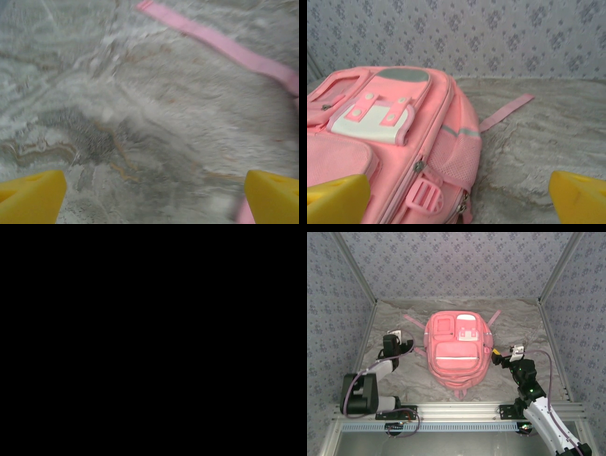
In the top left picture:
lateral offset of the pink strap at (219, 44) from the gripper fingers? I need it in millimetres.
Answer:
81 mm to the right to line up with the pink strap at (219, 44).
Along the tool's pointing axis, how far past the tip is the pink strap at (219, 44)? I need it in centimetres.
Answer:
16.6 cm or so.
